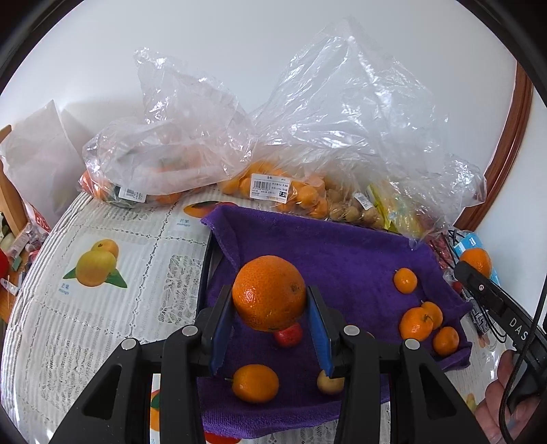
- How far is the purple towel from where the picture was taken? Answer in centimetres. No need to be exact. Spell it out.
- Twenty-seven centimetres
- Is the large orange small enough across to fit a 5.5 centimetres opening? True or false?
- True
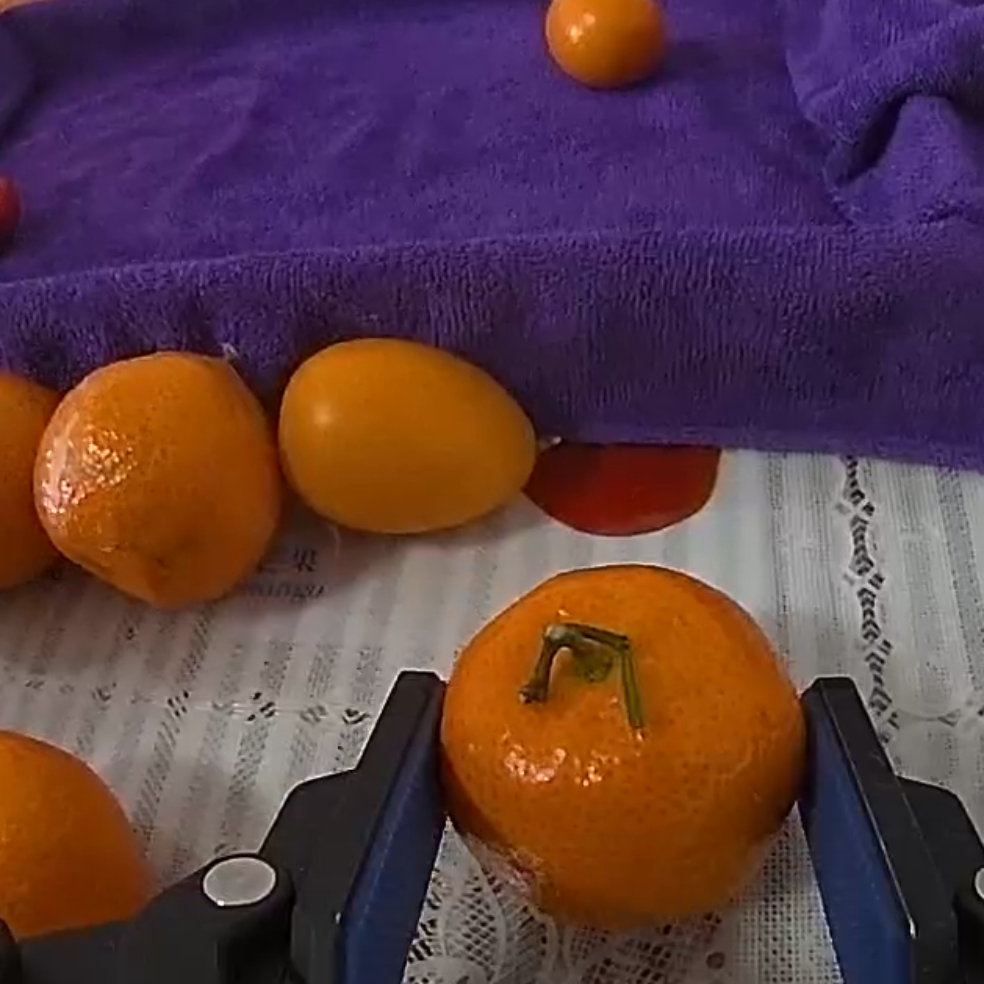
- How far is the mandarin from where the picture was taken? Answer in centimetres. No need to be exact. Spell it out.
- Nine centimetres
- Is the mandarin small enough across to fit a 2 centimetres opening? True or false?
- False
